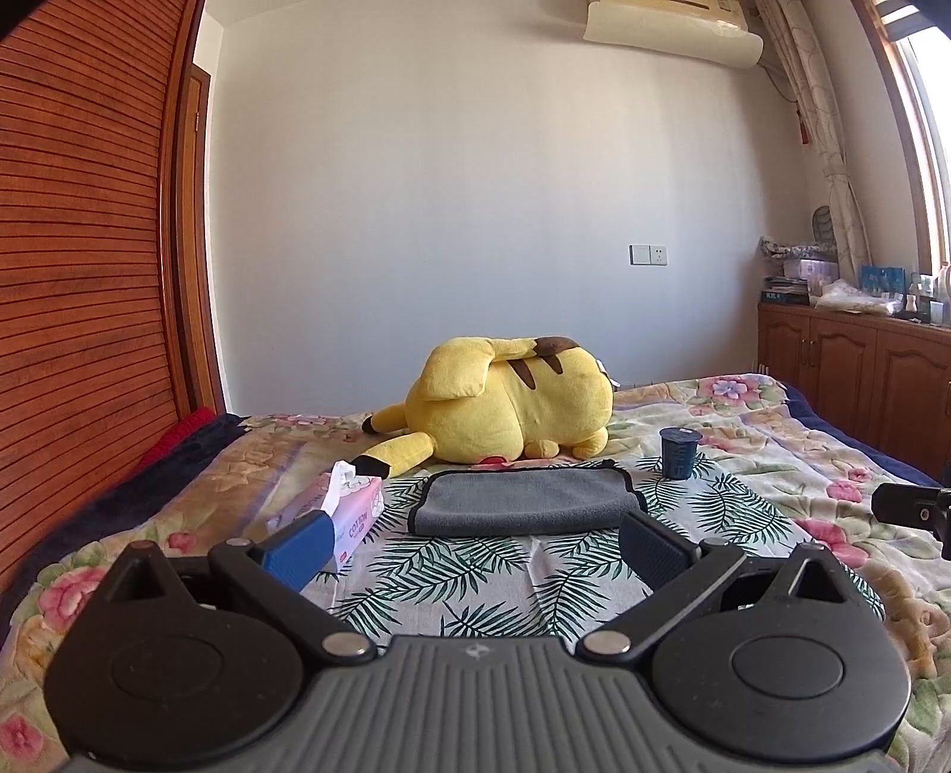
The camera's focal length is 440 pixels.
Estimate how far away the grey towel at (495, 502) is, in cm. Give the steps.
Real size ~ 28.7 cm
Edges: (414, 508), (638, 493)
Apparent size = sqrt((638 - 414)**2 + (508 - 493)**2) = 225 px
Distance from the camera = focal length * real size / apparent size = 440 * 28.7 / 225 = 56.1 cm
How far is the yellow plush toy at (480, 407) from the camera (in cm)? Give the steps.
Real size ~ 22.2 cm
Edges: (474, 338), (486, 459)
Apparent size = sqrt((486 - 474)**2 + (459 - 338)**2) = 122 px
Distance from the camera = focal length * real size / apparent size = 440 * 22.2 / 122 = 80.1 cm
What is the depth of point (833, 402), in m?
1.306
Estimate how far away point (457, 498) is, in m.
0.608
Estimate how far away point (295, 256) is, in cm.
170.2
